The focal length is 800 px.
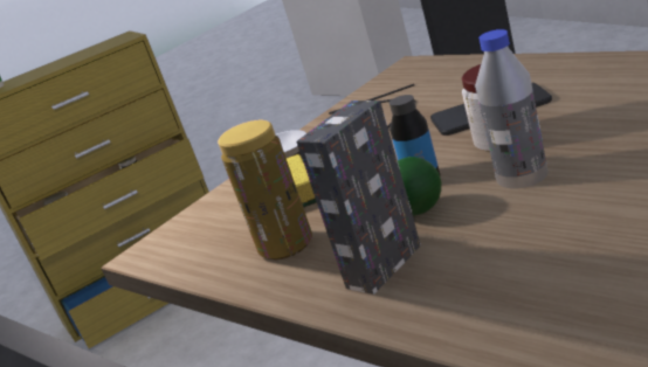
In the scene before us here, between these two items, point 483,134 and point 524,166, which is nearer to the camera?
point 524,166

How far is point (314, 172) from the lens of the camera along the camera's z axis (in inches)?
29.62

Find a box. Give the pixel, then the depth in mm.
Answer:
(360,194), 764 mm

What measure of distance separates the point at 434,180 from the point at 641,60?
441mm

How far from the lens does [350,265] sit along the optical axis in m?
0.79

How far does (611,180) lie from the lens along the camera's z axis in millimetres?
851

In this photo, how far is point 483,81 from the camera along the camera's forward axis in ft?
2.81

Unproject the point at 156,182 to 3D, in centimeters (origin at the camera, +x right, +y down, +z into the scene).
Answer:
(-54.8, -0.2, 264.3)

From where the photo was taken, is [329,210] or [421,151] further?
[421,151]

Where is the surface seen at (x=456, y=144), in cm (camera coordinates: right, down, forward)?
(17.5, -5.2, 104.7)

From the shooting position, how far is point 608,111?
1.00 m

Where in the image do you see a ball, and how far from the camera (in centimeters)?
(420, 184), 87.0 centimeters

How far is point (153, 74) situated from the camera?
2.63m

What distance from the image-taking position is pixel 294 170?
3.421 ft

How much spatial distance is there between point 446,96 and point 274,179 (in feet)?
1.43

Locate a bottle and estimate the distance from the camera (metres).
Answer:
[411,131], 0.935 metres

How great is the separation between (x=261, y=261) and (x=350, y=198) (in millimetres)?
208

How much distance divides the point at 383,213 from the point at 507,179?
0.18 m

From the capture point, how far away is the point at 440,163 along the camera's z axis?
39.82 inches

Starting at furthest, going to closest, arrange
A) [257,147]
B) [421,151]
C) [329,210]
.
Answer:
[421,151]
[257,147]
[329,210]

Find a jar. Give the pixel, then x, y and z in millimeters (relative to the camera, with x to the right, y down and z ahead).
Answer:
[264, 189], at (-64, 7, 867)
